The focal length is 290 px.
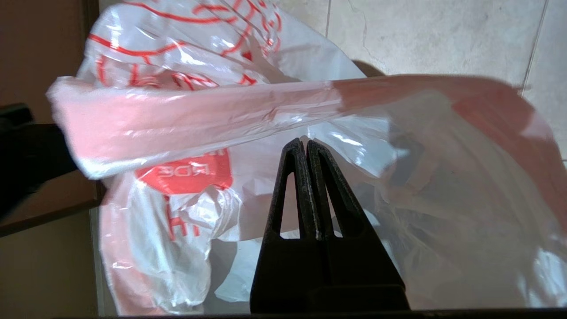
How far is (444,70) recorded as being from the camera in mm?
447

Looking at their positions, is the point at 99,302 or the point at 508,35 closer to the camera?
the point at 508,35

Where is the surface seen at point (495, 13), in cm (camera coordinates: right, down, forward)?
(30.7, -21.4, 40.8)

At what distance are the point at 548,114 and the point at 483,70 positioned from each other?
0.354 ft

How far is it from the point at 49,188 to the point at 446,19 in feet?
2.894

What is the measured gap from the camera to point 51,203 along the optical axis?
66.5 cm

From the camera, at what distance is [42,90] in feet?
2.025

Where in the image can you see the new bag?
[184,173]

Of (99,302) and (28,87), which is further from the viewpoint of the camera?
(99,302)

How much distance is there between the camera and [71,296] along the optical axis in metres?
0.809

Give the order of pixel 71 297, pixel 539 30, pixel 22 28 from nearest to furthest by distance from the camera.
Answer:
pixel 539 30 < pixel 22 28 < pixel 71 297

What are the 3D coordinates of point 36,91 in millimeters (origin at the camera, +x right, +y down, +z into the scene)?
(-535, -151, 609)

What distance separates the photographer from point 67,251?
785mm

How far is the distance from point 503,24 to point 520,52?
4.6 cm

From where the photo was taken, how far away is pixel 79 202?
2.363ft

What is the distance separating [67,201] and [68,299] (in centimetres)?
32.3

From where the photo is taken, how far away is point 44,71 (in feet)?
2.014

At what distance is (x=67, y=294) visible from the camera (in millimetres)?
798
